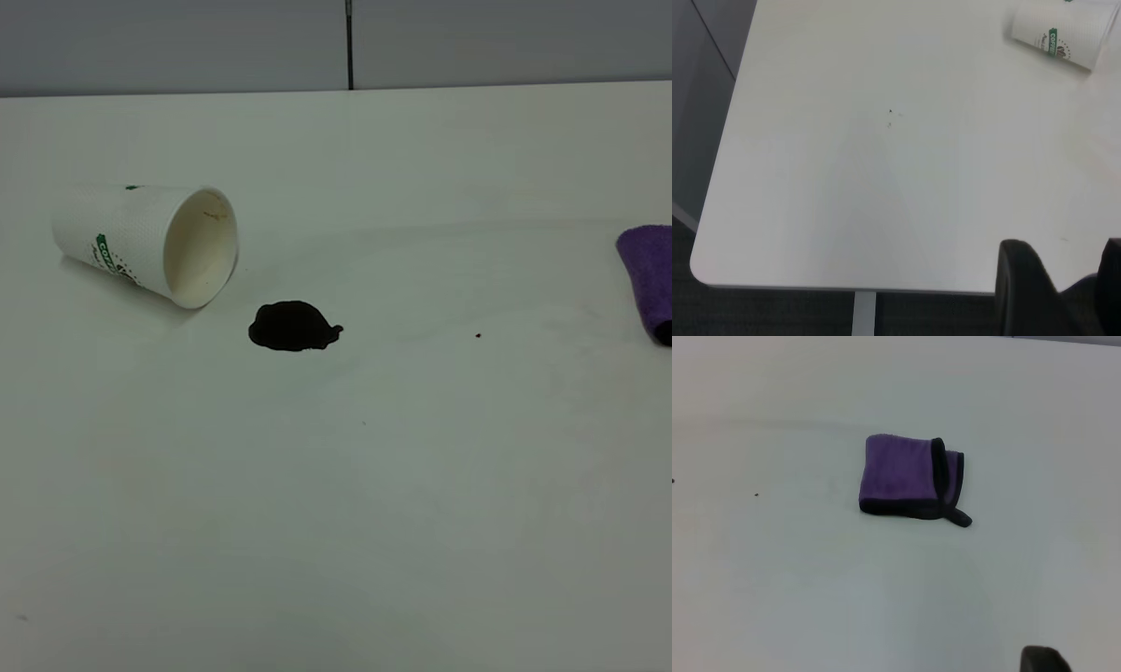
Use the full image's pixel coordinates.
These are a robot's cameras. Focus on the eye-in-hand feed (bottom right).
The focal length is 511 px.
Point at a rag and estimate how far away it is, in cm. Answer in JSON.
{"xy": [908, 477], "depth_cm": 59.4}
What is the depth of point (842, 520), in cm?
57.6
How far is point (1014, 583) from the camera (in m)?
0.537
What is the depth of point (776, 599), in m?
0.520
